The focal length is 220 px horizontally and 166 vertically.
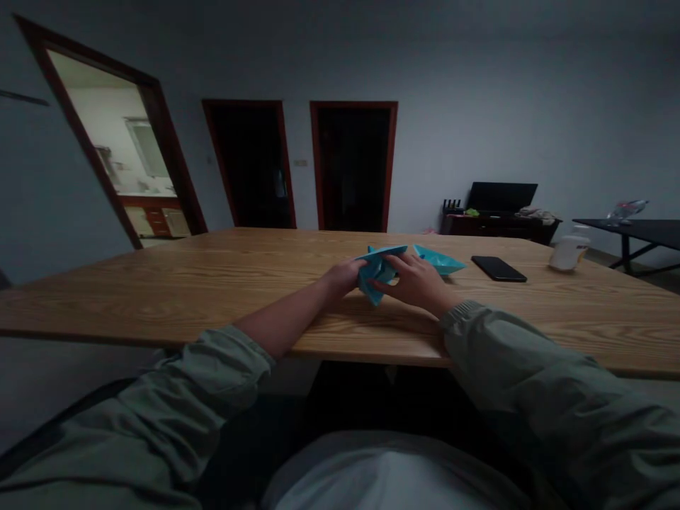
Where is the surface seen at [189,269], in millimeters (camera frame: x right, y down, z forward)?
(-358, 47, 596)

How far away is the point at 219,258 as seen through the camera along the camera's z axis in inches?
26.28

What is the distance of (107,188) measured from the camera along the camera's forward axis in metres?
1.784

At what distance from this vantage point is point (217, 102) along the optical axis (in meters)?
2.132

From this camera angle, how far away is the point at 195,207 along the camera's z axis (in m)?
2.493

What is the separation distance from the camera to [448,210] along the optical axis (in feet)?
7.533

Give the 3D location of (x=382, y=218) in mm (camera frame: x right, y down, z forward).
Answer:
(533, -587, 2654)

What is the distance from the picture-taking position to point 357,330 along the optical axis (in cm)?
34.1

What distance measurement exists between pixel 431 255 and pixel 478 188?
222.1 cm

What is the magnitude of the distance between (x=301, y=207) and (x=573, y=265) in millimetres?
2563

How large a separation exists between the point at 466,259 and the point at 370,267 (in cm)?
36.7

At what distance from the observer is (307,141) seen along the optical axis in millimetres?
2366

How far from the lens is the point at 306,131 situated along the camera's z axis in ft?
7.519

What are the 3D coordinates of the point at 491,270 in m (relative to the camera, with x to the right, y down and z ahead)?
(0.389, 0.052, 0.517)

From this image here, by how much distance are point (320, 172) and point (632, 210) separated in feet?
8.610

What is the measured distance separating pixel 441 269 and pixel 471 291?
0.098m

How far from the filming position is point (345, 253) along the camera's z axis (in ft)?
2.223
